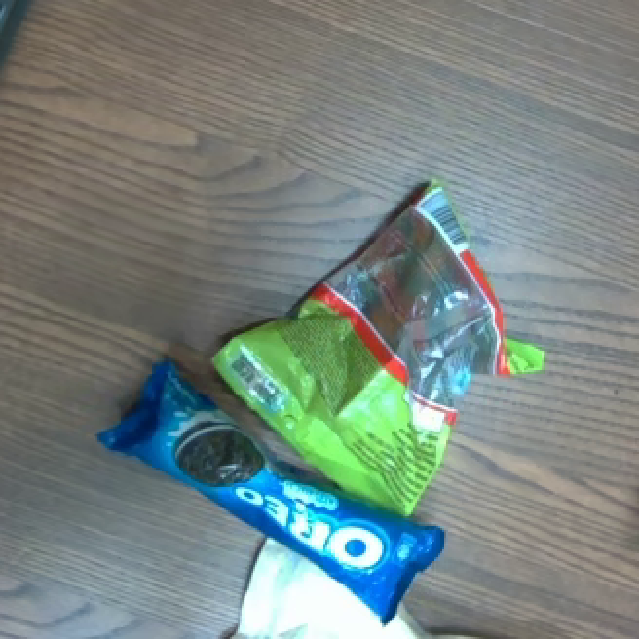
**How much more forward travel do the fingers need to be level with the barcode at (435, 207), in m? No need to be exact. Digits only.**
0.27

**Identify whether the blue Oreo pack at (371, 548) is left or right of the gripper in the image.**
right

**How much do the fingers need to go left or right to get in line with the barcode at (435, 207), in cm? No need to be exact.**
7 to the right

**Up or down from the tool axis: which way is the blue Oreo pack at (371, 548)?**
down

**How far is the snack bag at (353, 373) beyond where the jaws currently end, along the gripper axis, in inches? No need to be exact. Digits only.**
9

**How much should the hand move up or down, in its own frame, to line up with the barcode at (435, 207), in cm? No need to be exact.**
4 down

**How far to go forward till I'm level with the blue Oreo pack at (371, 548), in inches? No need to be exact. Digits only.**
7

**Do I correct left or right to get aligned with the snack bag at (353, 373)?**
right

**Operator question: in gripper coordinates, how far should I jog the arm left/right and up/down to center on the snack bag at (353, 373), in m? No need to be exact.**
0.02 to the right / 0.12 down

